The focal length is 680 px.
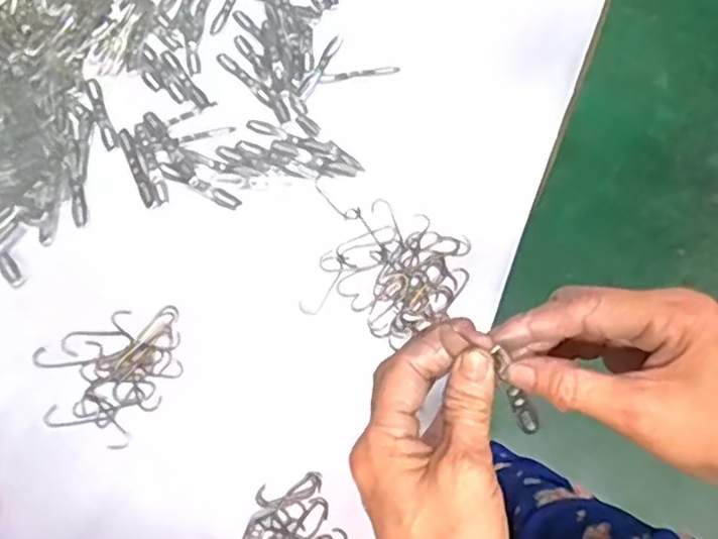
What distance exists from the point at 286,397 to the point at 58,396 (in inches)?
5.41

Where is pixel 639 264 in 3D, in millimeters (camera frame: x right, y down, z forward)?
(542, -9, 1316)

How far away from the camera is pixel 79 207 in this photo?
0.464 m

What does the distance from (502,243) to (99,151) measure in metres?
0.288

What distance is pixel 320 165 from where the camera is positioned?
48.2 cm

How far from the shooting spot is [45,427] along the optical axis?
405 millimetres

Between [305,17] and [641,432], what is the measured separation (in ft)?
1.331

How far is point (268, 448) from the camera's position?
15.90 inches

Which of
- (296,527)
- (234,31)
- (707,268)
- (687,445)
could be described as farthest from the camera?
(707,268)

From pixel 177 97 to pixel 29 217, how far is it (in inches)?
5.33

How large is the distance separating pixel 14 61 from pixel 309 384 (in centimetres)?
32.6

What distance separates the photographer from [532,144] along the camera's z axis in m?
0.499

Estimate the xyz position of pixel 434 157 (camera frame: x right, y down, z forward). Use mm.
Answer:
(54, -80, 489)

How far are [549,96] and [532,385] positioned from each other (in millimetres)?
300

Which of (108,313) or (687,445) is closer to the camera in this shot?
(687,445)

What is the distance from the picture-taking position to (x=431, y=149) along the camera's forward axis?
1.616ft

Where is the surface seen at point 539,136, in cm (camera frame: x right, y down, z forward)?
(13.3, -9.8, 50.2)

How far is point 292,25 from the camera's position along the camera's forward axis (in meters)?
0.533

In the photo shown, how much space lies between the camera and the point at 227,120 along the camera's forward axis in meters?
0.496

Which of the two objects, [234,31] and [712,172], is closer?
[234,31]

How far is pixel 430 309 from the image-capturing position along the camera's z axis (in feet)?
1.432

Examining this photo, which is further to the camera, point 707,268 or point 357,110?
point 707,268

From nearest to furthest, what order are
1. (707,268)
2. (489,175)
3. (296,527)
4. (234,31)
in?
1. (296,527)
2. (489,175)
3. (234,31)
4. (707,268)
